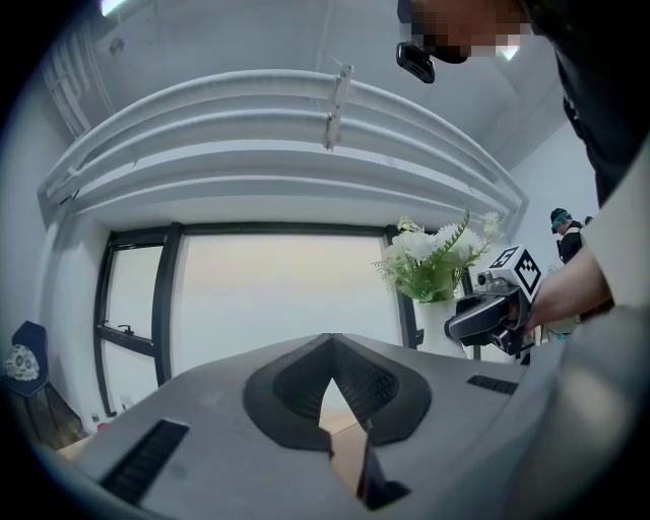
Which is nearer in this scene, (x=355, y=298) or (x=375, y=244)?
(x=355, y=298)

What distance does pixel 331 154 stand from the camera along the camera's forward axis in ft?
2.622

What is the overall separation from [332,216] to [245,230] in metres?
0.605

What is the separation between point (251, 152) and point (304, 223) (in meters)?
0.563

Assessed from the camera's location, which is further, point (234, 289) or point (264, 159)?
point (234, 289)

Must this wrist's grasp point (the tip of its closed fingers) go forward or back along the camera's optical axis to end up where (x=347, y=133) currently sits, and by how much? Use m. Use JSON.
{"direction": "forward", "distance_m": 0.538}

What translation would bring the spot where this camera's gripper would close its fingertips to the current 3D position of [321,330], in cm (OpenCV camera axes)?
(-4.2, 39.4, 79.7)

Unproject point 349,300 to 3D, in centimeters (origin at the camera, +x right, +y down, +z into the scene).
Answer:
(15.4, 27.7, 100.7)

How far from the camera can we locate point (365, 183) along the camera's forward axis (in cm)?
96.3

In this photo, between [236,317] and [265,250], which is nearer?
[236,317]

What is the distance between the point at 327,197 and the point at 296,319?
74.7cm

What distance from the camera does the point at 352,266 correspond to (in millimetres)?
1093

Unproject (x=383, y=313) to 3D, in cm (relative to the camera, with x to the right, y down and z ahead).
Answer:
(40.2, 38.7, 102.6)

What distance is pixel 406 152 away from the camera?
0.745 metres

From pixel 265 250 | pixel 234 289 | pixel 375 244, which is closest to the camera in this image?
pixel 234 289

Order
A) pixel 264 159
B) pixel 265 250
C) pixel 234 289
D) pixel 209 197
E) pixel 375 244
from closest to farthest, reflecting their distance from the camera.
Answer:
pixel 209 197
pixel 264 159
pixel 234 289
pixel 265 250
pixel 375 244

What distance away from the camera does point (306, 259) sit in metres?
1.038

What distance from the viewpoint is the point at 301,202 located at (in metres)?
0.848

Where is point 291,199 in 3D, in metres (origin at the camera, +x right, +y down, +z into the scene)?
(-0.195, -0.334, 0.817)

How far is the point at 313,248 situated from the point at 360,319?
58.4 centimetres

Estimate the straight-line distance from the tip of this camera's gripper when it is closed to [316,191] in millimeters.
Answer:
846

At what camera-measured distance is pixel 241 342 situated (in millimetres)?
785

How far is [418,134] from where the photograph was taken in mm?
658

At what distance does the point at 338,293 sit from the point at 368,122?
101.8cm

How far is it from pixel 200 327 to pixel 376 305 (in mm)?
1174

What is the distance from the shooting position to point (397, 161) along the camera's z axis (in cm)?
89.7

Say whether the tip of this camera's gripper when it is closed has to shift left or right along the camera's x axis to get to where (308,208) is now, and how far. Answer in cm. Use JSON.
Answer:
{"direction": "left", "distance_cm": 12.3}
